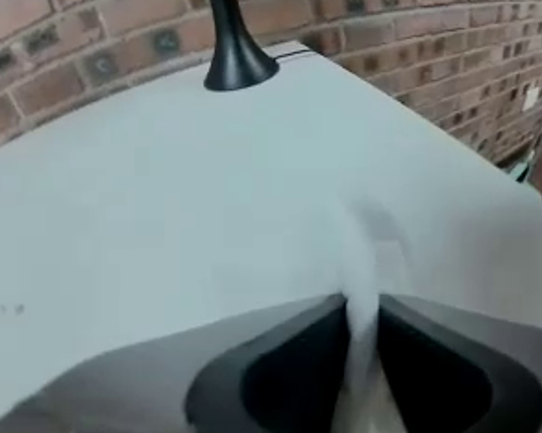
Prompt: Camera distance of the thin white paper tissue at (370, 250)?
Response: about 5.5 inches

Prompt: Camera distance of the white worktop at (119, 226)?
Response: about 7.9 inches

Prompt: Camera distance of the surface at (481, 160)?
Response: about 6.2 inches

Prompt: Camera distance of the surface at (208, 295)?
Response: about 5.9 inches

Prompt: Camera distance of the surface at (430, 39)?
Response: about 18.2 inches

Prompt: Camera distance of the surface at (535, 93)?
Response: about 28.0 inches

